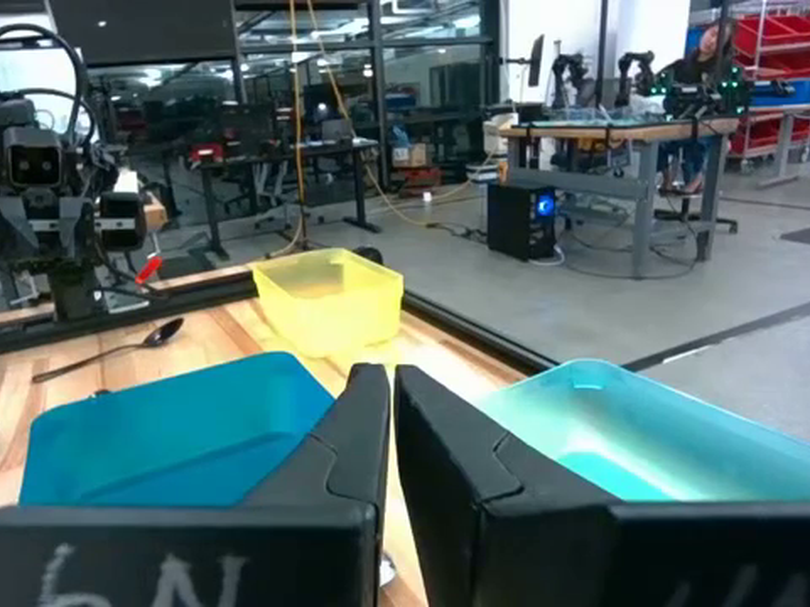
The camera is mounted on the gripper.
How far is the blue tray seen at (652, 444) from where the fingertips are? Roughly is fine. About 0.31 meters.
